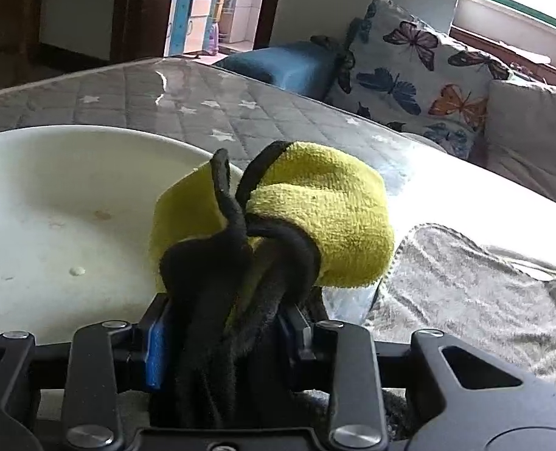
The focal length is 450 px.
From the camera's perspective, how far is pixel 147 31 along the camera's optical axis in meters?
2.259

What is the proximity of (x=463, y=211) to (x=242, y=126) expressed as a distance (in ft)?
0.804

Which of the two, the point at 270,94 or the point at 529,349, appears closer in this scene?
the point at 529,349

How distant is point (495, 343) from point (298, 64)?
1289mm

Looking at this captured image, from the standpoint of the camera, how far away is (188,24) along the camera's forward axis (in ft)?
9.920

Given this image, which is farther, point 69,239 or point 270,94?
point 270,94

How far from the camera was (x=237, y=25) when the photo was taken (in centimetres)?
393.3

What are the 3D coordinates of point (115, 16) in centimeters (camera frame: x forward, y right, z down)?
(217.5, -86.5, -113.5)

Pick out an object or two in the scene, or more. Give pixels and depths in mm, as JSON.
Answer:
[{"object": "grey towel", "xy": [522, 306], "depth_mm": 310}, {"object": "yellow cloth", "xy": [322, 215], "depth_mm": 140}]

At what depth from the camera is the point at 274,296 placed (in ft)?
0.403

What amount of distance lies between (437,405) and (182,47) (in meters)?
3.388

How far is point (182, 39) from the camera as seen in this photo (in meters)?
3.056

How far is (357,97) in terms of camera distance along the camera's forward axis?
63.95 inches

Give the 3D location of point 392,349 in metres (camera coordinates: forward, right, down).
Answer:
(0.095, 0.025, 0.027)

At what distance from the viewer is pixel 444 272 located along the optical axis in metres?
0.324

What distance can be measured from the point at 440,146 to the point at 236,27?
3014 millimetres

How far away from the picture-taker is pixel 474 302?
11.93 inches
